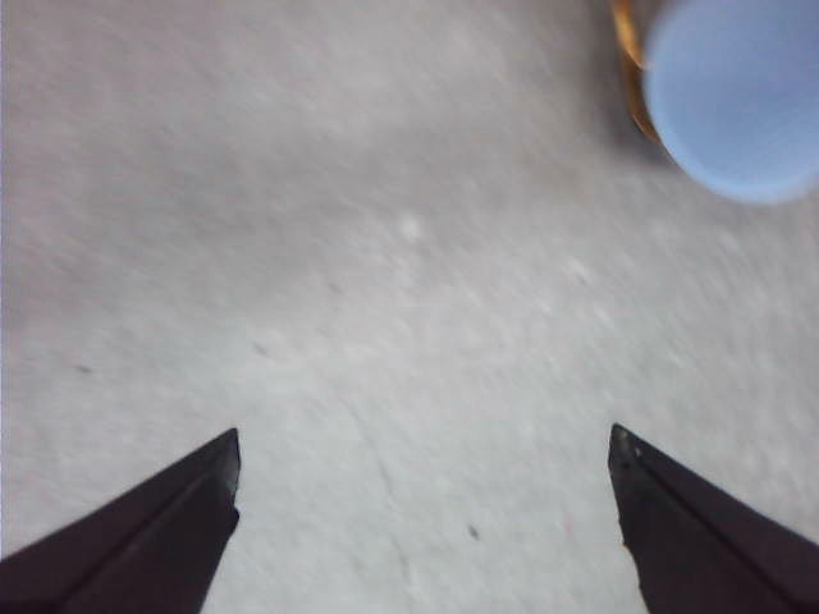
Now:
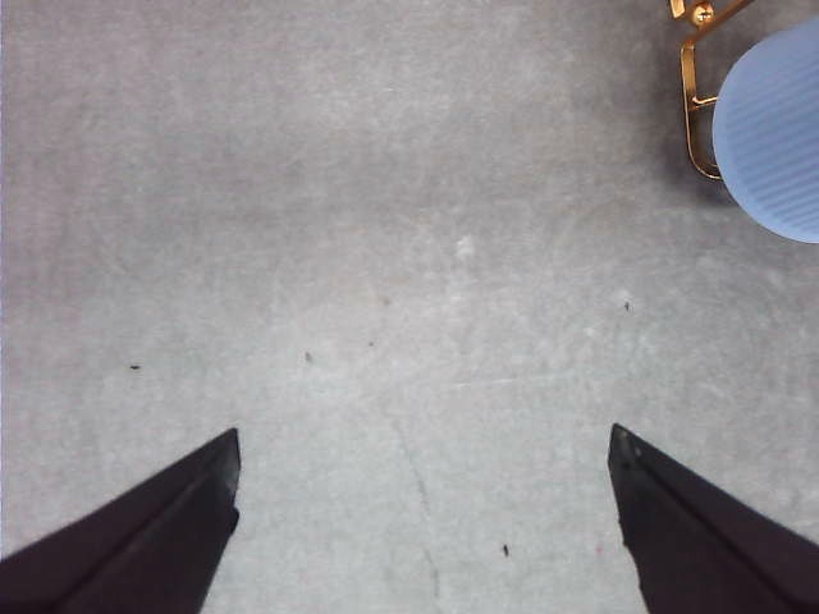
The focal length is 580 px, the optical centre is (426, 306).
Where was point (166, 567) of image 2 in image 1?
on the gripper
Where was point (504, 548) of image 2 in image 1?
[472, 530]
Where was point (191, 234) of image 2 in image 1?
[130, 232]
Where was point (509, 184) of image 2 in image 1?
[454, 161]
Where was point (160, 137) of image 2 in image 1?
[93, 136]
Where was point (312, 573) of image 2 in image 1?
[278, 566]
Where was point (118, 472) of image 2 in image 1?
[75, 477]
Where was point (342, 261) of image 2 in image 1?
[287, 250]
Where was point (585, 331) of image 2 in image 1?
[541, 308]
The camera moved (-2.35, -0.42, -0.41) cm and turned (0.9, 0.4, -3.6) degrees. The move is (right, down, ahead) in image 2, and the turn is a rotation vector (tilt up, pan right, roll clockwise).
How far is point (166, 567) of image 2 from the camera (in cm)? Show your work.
Match in image 1: it moves with the camera, so can't triangulate
Depth ≈ 9.4 cm
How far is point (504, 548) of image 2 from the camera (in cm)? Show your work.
Match in image 1: (472, 530)
Lens distortion: small
Without the rotation = (472, 530) rotated by (-0.9, -0.4, 3.6) degrees = (454, 543)
Shift in x = 454 - 504 = -50 px
Pixels from centre = 454 - 426 = 28 px
Depth = (focal length × move right - pixels from centre × move ahead) / shift = (580 × (-2.35) - 28 × (-0.41)) / (-50) = (-1363 - (-11.48)) / (-50) = -1351.52 / (-50) = 27.0 cm
